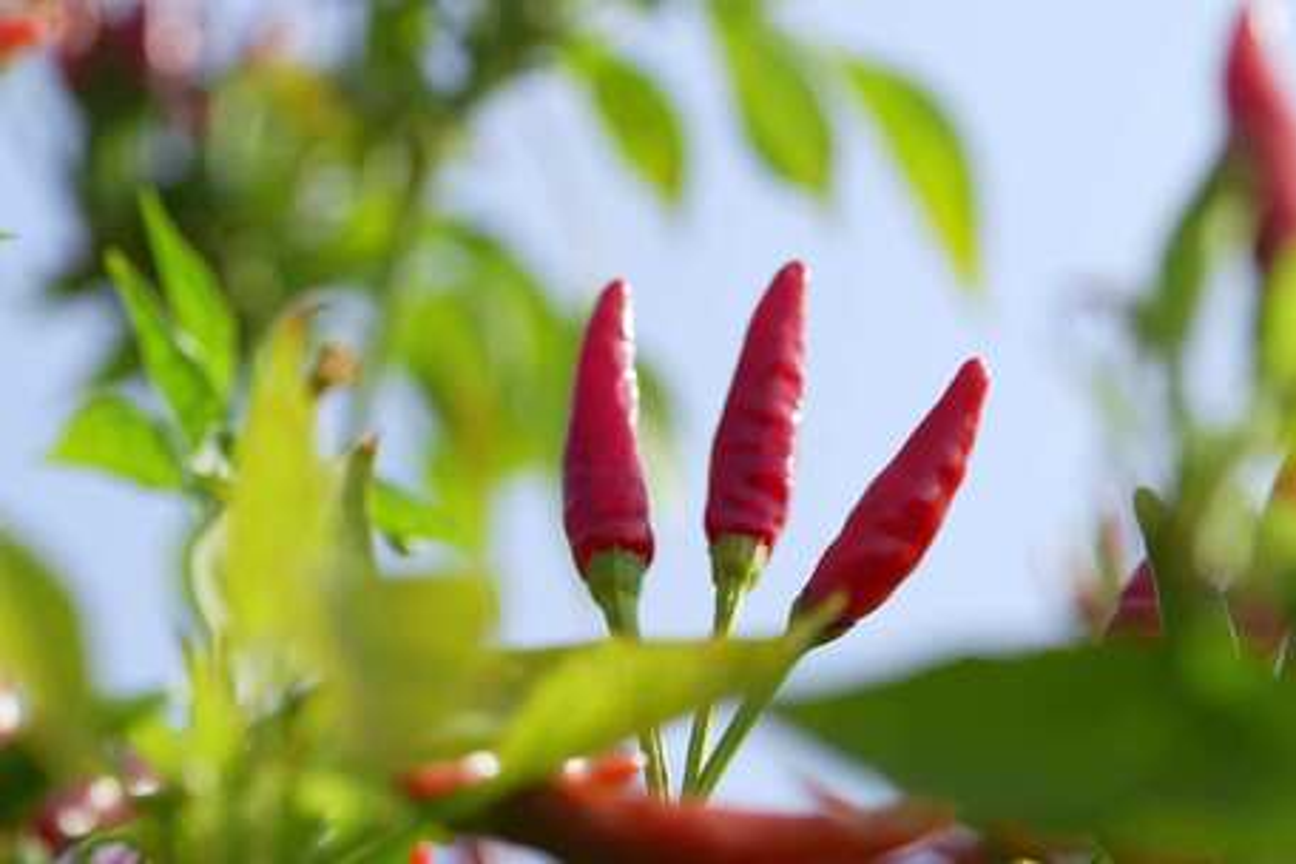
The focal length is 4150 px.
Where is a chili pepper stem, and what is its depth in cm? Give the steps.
Location: (726, 606)
Edge pixels: (686, 797), (743, 535)
Size in the image = sqrt((743 - 686)^2 + (797 - 535)^2) = 268 px
Physical size: about 3.1 cm
Depth = focal length * physical size / size in the image = 4150 * 3.1 / 268 = 48.0 cm
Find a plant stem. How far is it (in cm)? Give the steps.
Location: (626, 626)
Edge pixels: (609, 555), (663, 800)
Size in the image = sqrt((663 - 609)^2 + (800 - 555)^2) = 251 px
Physical size: about 2.9 cm
Depth = focal length * physical size / size in the image = 4150 * 2.9 / 251 = 47.9 cm
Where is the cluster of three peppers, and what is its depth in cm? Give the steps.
Location: (751, 490)
Edge pixels: (564, 490), (962, 478)
Size in the image = sqrt((962 - 564)^2 + (490 - 478)^2) = 398 px
Physical size: about 4.6 cm
Depth = focal length * physical size / size in the image = 4150 * 4.6 / 398 = 48.0 cm
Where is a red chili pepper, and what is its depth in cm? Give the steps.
Location: (760, 419)
Edge pixels: (740, 535), (791, 262)
Size in the image = sqrt((791 - 740)^2 + (535 - 262)^2) = 278 px
Physical size: about 3.2 cm
Depth = focal length * physical size / size in the image = 4150 * 3.2 / 278 = 47.8 cm
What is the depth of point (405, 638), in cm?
32.7
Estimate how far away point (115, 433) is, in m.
0.514
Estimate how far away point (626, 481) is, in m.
0.491
